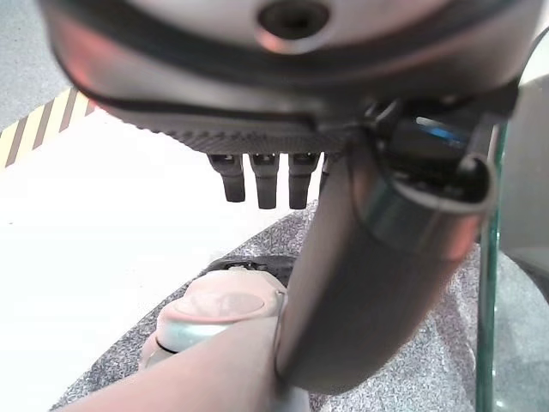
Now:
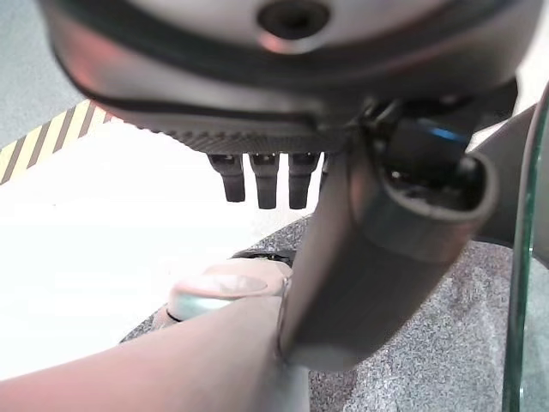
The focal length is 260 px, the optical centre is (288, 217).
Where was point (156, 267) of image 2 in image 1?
[127, 283]
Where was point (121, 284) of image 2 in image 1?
[89, 304]
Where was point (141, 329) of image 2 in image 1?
[115, 349]
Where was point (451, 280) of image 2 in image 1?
hidden
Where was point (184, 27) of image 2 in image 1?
on the gripper
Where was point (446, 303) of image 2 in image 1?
hidden
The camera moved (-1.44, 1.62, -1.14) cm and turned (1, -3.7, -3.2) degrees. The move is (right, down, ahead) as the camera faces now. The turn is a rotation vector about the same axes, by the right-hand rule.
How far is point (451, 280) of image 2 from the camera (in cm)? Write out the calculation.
Same point in image 1: hidden, so can't triangulate
Depth ≈ 52.1 cm
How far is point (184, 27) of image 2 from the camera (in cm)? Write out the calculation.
Same point in image 1: it moves with the camera, so can't triangulate
Depth ≈ 4.4 cm
